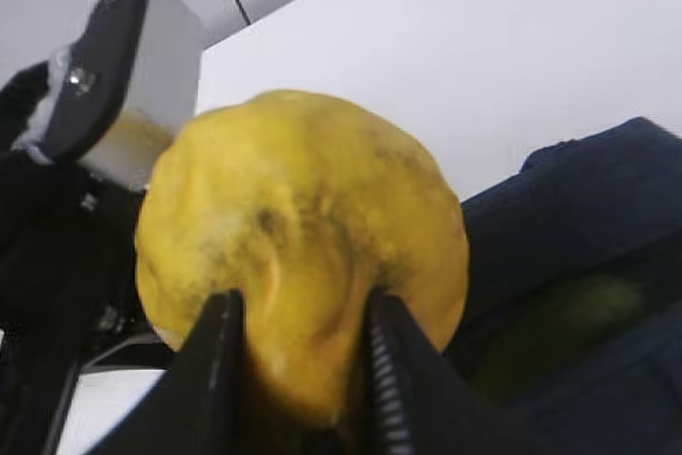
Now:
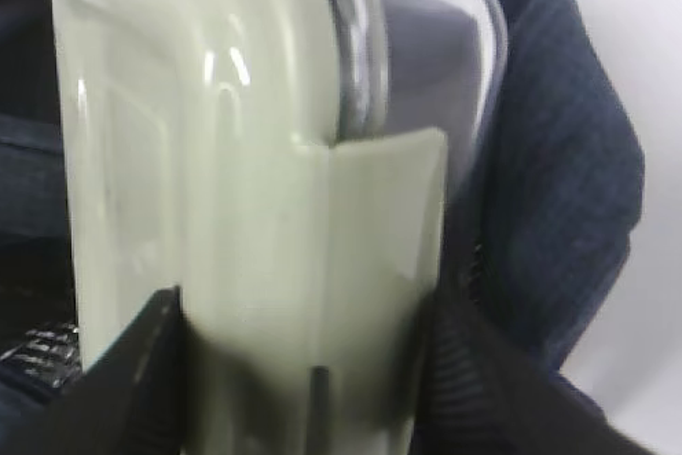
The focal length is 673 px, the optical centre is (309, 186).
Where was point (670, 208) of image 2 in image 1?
out of view
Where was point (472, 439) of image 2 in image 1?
on the gripper
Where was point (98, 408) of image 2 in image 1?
on the gripper
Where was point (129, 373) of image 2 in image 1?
on the gripper
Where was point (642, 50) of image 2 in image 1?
out of view
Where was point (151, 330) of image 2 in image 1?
on the gripper
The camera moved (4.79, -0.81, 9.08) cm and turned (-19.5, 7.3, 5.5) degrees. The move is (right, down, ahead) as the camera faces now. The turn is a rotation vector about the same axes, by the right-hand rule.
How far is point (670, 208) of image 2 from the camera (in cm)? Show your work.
Match in image 1: out of view, so can't triangulate
Depth ≈ 28.6 cm
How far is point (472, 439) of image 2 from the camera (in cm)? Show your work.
Match in image 1: it moves with the camera, so can't triangulate
Depth ≈ 8.3 cm
